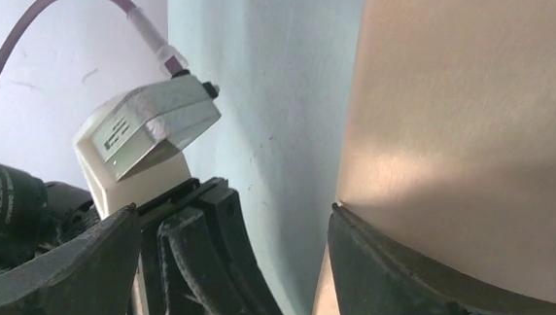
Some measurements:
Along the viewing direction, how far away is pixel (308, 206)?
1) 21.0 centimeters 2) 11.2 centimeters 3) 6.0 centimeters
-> 1
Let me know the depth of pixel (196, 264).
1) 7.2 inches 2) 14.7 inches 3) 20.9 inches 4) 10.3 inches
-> 1
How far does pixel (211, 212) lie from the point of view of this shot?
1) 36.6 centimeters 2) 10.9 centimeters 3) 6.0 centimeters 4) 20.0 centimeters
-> 4
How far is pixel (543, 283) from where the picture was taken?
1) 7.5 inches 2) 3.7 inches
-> 2
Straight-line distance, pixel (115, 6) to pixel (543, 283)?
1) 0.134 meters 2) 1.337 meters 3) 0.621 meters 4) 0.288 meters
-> 3
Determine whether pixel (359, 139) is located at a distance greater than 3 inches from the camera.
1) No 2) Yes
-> 2
